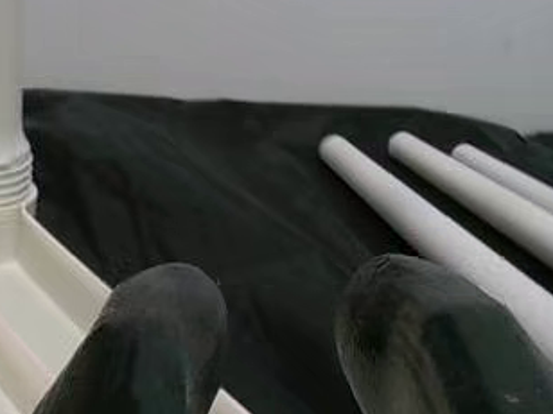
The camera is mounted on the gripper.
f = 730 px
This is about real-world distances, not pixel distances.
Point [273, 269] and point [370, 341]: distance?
15.2 in.
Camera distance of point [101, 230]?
18.0 in.
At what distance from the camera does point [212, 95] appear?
28.8 in.
